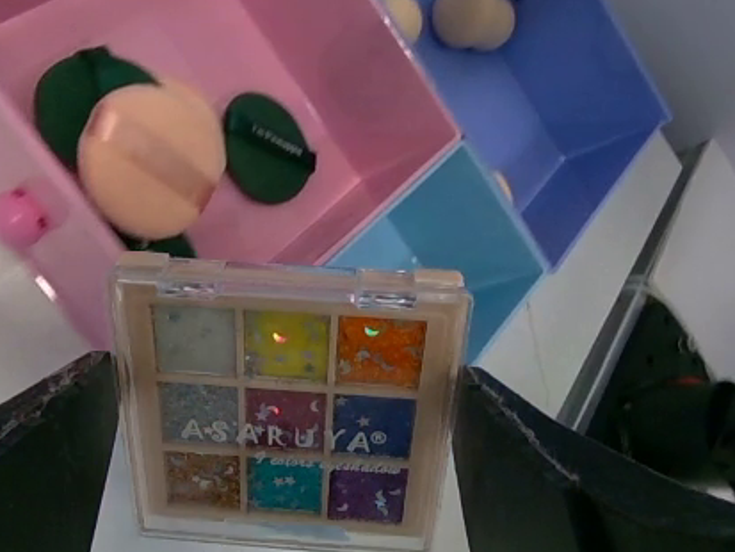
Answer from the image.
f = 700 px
the surface at (689, 303) depth: 53.1 centimetres
lens-to-surface at (497, 276) distance: 34.7 centimetres
closer: the surface at (477, 232) or the surface at (586, 529): the surface at (586, 529)
the surface at (36, 460) depth from viewpoint: 10.1 centimetres
the surface at (330, 113) to the surface at (36, 460) dist: 27.2 centimetres
estimated depth of the surface at (330, 113): 34.9 centimetres
est. distance the surface at (477, 232) to the surface at (586, 529): 26.8 centimetres
distance from camera to the surface at (271, 390): 14.1 centimetres
